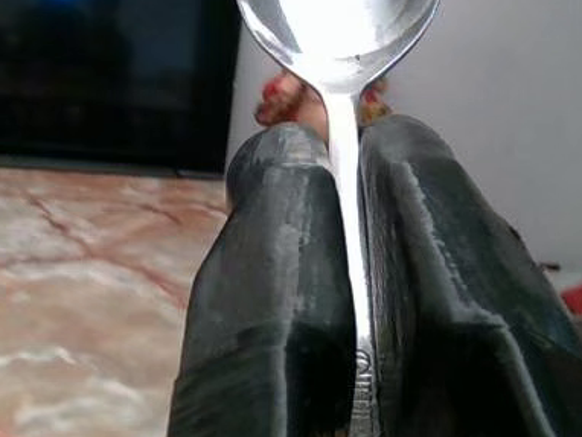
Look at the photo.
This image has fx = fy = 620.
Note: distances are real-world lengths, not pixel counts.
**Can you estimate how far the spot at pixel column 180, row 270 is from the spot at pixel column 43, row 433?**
Approximately 27.7 centimetres.

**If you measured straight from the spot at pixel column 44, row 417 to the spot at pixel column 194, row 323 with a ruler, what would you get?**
Approximately 35.7 centimetres.

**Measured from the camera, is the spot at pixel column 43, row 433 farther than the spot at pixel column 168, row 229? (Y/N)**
N.

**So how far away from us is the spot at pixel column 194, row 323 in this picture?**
Approximately 7.0 centimetres.

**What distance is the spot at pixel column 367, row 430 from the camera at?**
Approximately 7.9 centimetres.

